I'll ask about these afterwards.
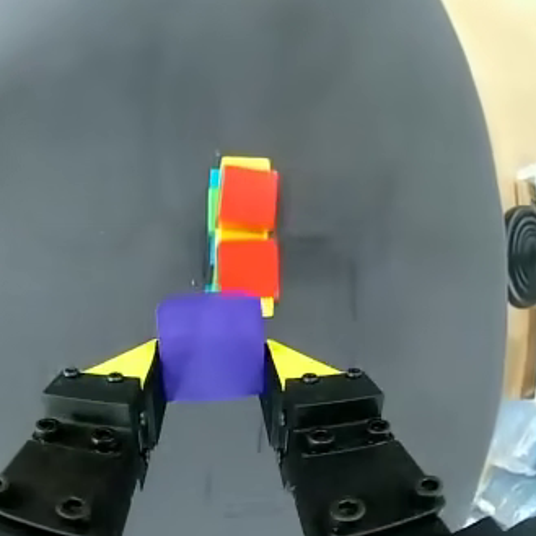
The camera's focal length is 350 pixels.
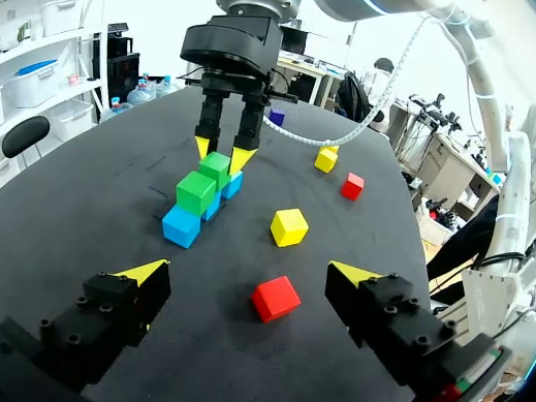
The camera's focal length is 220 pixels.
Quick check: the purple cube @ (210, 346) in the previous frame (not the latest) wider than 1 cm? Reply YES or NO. YES.
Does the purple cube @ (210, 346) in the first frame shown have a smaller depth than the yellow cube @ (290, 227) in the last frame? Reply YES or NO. YES.
